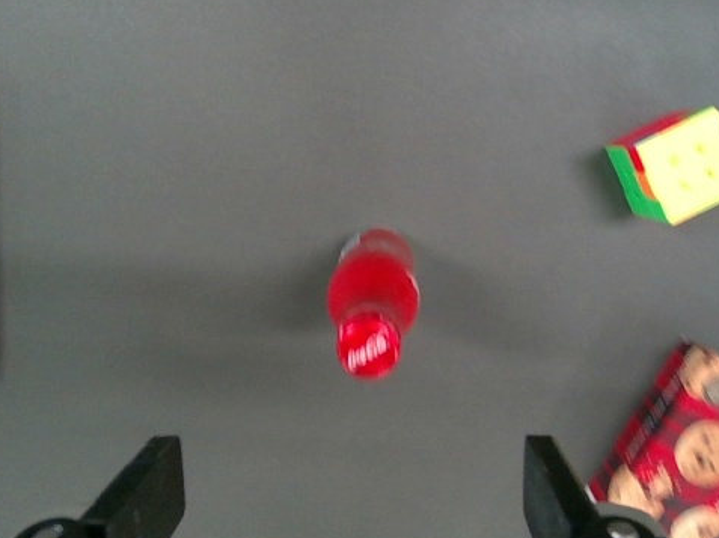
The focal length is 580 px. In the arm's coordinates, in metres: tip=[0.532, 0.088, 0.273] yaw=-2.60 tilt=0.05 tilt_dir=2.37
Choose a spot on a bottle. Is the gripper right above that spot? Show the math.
Bottle: pixel (371, 296)
Where the gripper would land: (360, 321)
Gap right in the image ≈ 0.004 m
Gap up in the image ≈ 0.003 m
Image right, in the arm's axes = (cos(yaw), sin(yaw)) = (cos(-2.60), sin(-2.60)) = (-0.857, -0.516)
Image up, in the arm's axes = (-sin(yaw), cos(yaw)) = (0.516, -0.857)
Move = gap right * image right + gap up * image up = 0.004 * (-0.857, -0.516) + 0.003 * (0.516, -0.857) = (-0.002, -0.005) m
Goal = tip + move = (0.532, 0.088) + (-0.002, -0.005) = (0.530, 0.083) m
Length of the move = sqrt((-0.002)^2 + (-0.005)^2) = 0.005 m
Lined up (within 0.02 m)? 0.005 < 0.02, so yes
